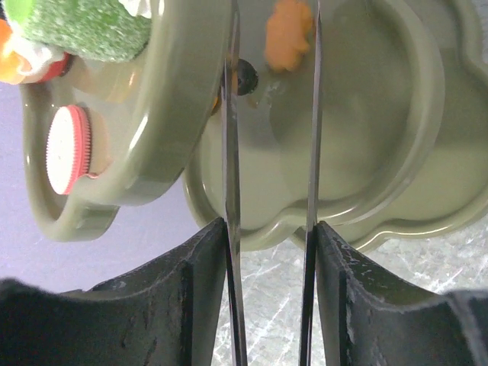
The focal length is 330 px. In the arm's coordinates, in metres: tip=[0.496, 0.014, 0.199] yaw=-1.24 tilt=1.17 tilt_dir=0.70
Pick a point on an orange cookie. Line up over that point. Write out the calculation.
Orange cookie: pixel (290, 24)
Spot straight below the gripper: (410, 229)
Gap right in the picture ≈ -0.020 m
Gap up in the picture ≈ 0.126 m
Picture right, in the arm's axes = (cos(yaw), sin(yaw)) = (cos(-1.24), sin(-1.24)) = (0.325, -0.946)
Picture up, in the arm's axes = (-sin(yaw), cos(yaw)) = (0.946, 0.325)
Move = gap right × picture right + gap up × picture up = -0.020 × (0.325, -0.946) + 0.126 × (0.946, 0.325) = (0.113, 0.060) m
Target = tip + move = (0.496, 0.014) + (0.113, 0.060) = (0.609, 0.074) m
Distance to move = √(0.113² + 0.060²) = 0.128 m
Lined up before the move (within 0.02 m)? 0.128 ≥ 0.02, so no
